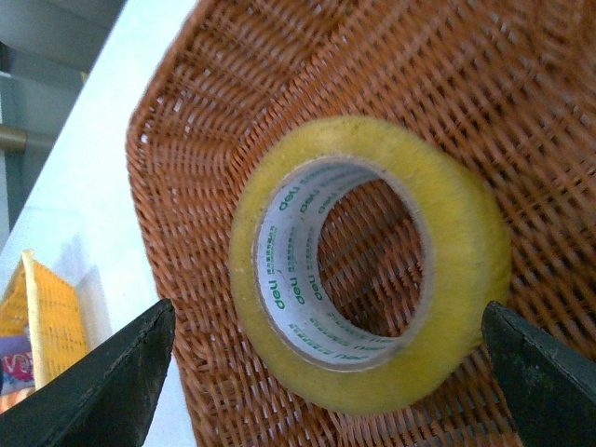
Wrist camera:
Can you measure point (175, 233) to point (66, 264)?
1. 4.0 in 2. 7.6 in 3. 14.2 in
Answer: 3
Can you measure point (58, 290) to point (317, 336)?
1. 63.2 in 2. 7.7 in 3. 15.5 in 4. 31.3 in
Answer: 3
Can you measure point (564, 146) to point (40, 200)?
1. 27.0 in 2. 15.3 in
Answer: 1
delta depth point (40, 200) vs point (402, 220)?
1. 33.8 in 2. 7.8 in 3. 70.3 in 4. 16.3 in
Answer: 4
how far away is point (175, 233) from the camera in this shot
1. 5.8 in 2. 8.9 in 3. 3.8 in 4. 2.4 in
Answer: 2
